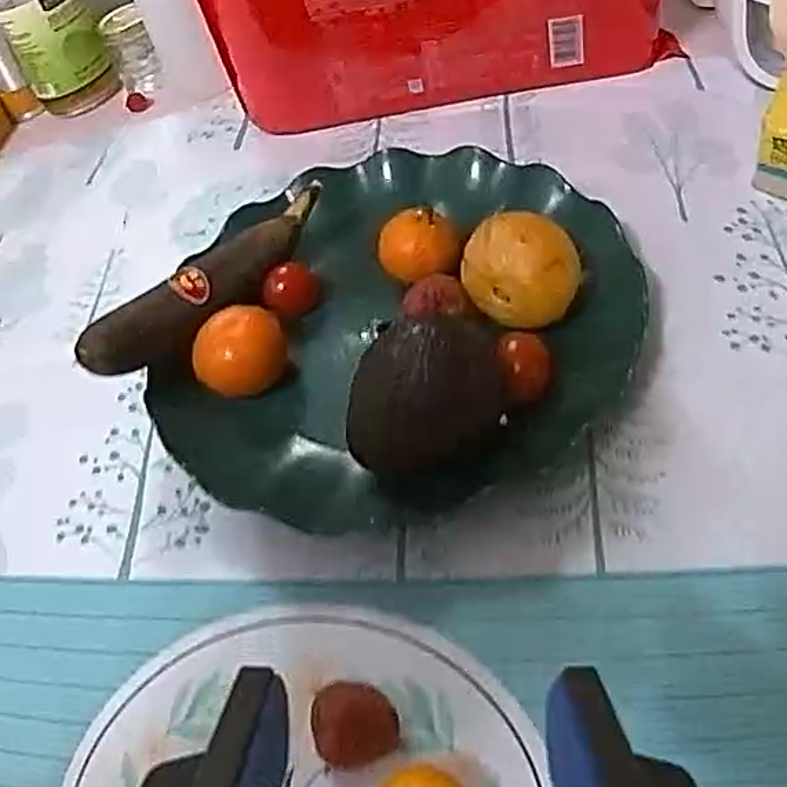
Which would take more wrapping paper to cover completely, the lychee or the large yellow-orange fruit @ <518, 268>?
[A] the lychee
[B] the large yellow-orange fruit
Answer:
[B]
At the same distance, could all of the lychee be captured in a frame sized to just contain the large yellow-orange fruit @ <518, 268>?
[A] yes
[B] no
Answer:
[A]
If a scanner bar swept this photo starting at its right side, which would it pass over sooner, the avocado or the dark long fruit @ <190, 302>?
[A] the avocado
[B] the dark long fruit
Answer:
[A]
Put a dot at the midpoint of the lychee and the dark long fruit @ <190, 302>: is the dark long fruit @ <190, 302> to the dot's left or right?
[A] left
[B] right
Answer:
[A]
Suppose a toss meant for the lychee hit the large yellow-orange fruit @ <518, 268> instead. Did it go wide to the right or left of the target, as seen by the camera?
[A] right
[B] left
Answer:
[A]
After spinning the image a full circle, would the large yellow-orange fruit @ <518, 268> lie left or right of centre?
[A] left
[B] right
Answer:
[B]
